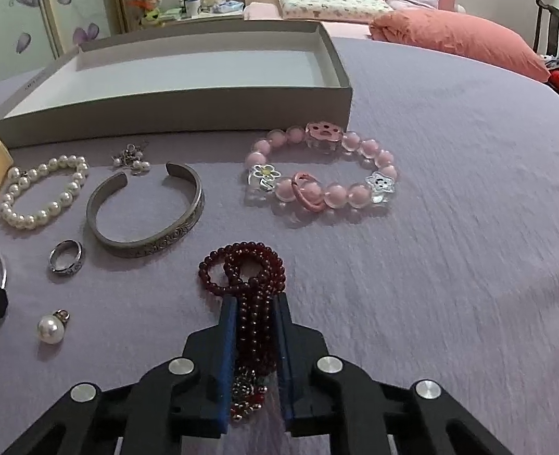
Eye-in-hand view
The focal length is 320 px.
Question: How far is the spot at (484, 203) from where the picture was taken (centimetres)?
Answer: That's 17.6 cm.

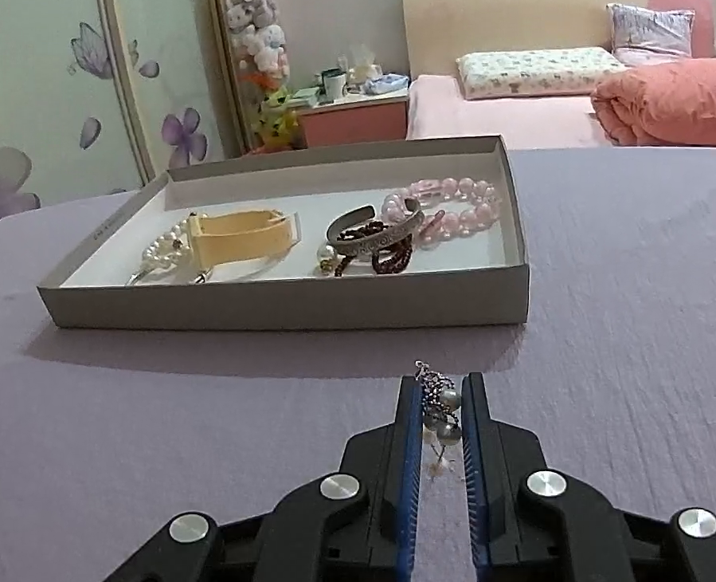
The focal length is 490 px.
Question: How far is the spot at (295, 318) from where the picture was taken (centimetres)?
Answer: That's 26.0 cm.

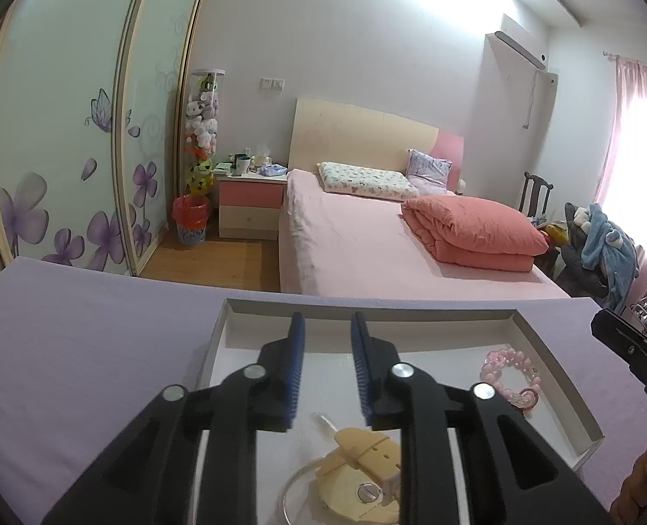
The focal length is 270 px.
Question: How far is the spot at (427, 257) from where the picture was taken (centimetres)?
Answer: That's 112.3 cm.

